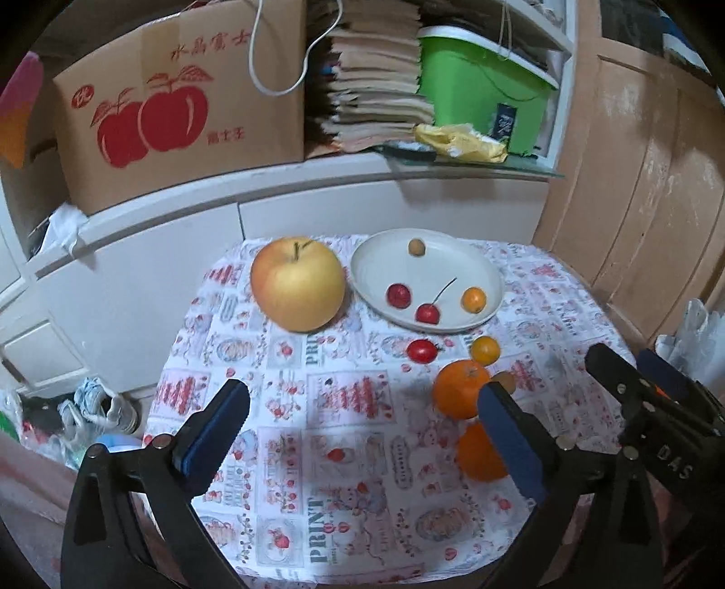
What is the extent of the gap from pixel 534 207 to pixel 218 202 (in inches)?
32.61

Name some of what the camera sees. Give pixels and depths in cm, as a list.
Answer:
- yellow bag (458,141): 38.8 cm
- white plate (385,263): 36.4 cm
- cardboard apple box (181,104): 24.9 cm
- small brown fruit (416,247): 37.6 cm
- big yellow apple (297,283): 22.9 cm
- green bin (480,91): 41.7 cm

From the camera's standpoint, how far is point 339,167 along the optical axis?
394 millimetres

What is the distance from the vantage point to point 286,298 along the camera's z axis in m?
0.230

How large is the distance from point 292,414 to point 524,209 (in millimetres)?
798

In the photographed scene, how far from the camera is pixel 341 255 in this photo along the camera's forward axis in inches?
14.97

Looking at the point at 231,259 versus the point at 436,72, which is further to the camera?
the point at 436,72

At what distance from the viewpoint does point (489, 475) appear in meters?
0.157

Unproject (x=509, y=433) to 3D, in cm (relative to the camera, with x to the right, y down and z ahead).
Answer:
(5.0, 4.5, 7.7)

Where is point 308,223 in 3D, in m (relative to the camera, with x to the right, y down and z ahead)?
(-0.086, -0.130, 0.436)

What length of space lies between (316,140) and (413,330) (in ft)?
1.277

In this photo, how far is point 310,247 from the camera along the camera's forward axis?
10.00 inches

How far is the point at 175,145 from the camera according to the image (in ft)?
0.938

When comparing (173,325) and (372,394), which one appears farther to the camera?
(173,325)

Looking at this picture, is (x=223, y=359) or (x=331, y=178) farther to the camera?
(x=331, y=178)

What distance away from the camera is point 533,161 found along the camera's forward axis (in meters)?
0.615

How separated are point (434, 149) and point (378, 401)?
40.8 cm

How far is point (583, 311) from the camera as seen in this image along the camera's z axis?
1.034ft
